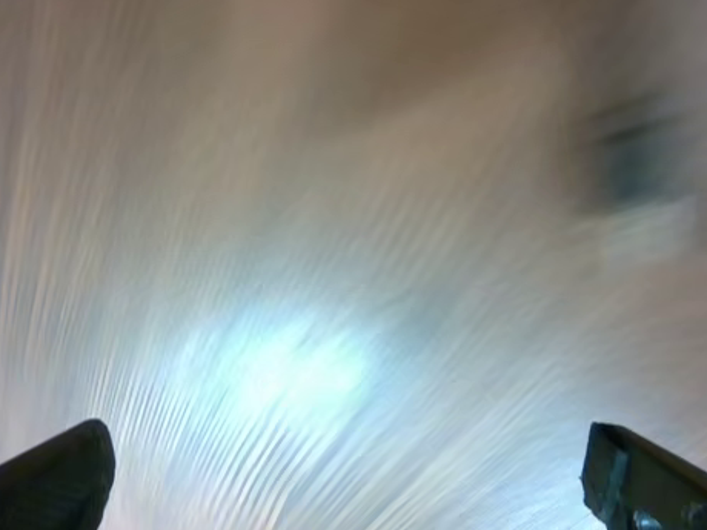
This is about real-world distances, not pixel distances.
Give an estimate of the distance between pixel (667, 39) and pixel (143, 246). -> about 15.1 cm
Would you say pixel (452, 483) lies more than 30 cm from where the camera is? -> no
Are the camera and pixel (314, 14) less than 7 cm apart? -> no
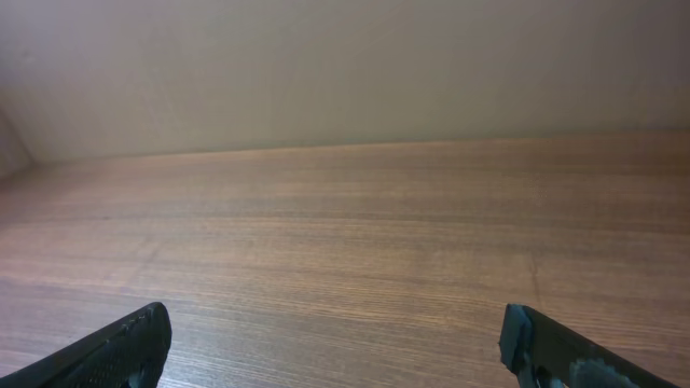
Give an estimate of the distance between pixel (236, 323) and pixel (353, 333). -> about 11.4 cm
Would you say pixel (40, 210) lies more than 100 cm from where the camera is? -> no
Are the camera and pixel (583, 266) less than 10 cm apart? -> no
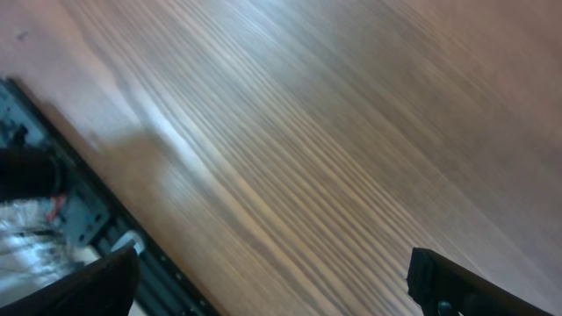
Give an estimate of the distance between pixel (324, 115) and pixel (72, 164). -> about 29.4 cm
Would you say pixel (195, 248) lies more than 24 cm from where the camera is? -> yes
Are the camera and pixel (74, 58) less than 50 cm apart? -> yes
